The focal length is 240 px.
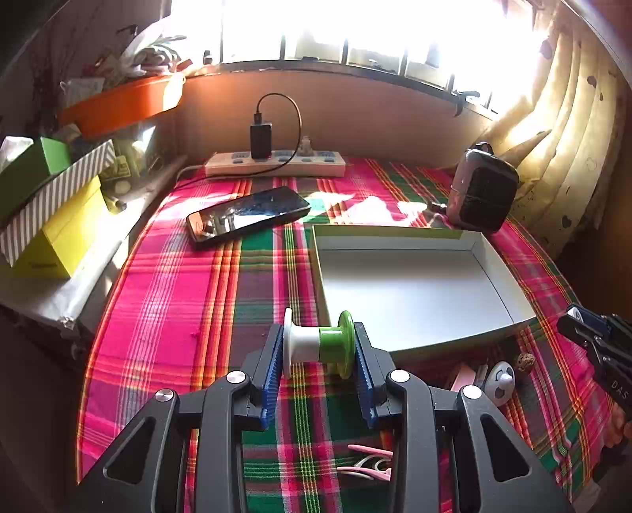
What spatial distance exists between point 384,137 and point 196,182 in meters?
0.44

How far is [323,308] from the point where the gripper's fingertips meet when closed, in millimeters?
61

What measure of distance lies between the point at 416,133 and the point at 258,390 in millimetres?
637

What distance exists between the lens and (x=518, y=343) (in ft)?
0.67

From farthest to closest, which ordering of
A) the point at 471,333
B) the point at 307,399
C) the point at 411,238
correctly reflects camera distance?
1. the point at 411,238
2. the point at 471,333
3. the point at 307,399

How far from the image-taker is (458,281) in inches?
10.34

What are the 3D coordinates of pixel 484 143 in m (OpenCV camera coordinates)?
(0.286, -0.213, 0.298)

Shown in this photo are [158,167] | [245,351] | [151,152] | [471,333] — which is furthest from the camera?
[158,167]

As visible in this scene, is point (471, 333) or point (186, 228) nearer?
point (471, 333)

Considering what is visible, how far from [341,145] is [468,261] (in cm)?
40.4

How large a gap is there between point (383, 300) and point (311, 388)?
0.11 metres

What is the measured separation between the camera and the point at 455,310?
0.761 ft

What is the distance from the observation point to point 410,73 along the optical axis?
0.42 m

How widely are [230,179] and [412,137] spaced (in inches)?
17.57

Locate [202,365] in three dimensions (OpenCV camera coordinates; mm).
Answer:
(-92, 79, 172)

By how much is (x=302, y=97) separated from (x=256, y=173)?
23.4 cm

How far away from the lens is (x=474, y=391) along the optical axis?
0.06m

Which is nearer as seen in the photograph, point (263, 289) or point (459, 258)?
point (263, 289)

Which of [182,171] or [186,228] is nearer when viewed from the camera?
[186,228]

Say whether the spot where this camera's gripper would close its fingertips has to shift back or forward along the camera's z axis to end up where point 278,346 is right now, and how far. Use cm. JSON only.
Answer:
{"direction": "back", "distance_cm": 3.3}

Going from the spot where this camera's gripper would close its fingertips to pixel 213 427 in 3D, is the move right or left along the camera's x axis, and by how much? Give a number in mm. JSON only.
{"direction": "left", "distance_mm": 28}

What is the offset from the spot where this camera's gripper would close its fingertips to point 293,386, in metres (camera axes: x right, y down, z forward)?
(-0.017, 0.056, 0.041)

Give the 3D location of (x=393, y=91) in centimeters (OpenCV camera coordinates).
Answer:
(18.1, -41.3, 43.6)

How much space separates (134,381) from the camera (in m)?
0.15

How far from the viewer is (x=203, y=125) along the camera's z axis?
0.46 metres

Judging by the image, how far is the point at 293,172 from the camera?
412mm

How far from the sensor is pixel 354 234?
0.874 ft
